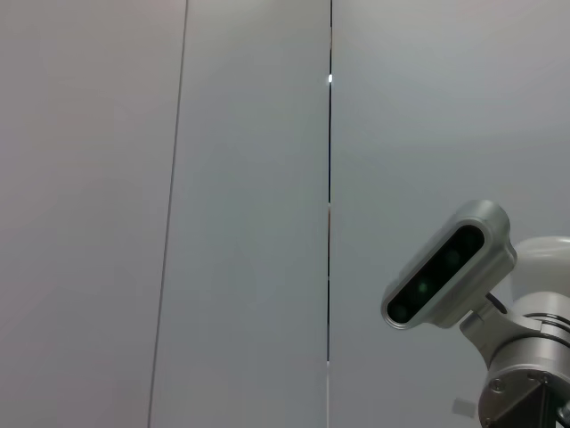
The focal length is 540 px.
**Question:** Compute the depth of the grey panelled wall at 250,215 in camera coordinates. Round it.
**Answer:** Depth: 69 centimetres.

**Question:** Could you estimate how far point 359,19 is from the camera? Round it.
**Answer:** 96 centimetres from the camera.

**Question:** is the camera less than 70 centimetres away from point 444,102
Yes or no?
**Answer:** no

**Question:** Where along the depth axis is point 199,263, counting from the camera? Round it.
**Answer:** Point 199,263 sits about 58 centimetres away.

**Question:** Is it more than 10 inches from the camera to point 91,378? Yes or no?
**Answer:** yes

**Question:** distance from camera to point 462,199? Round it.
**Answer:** Around 83 centimetres.

